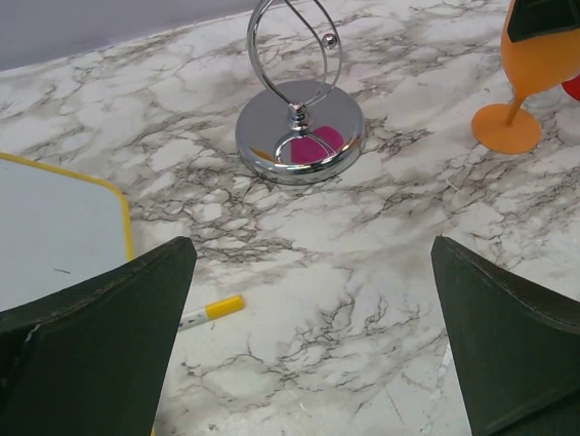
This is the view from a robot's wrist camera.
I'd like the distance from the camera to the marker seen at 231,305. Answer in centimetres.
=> 34.1
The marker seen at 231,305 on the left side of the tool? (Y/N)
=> Y
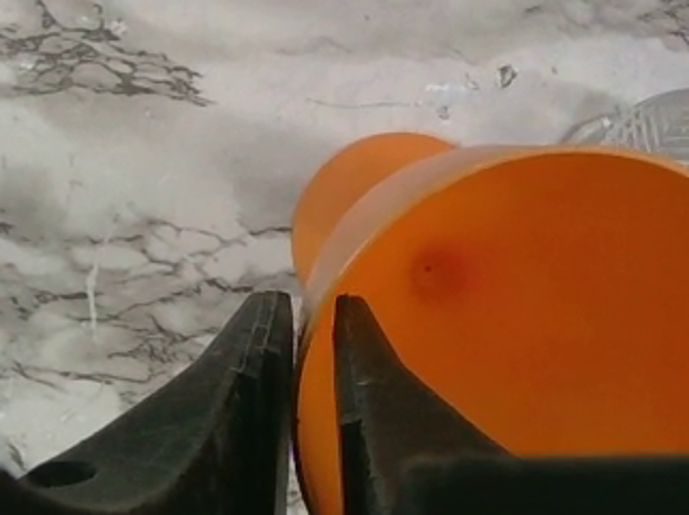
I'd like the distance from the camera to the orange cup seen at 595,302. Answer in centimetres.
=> 17.9
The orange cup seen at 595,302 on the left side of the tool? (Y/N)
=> N
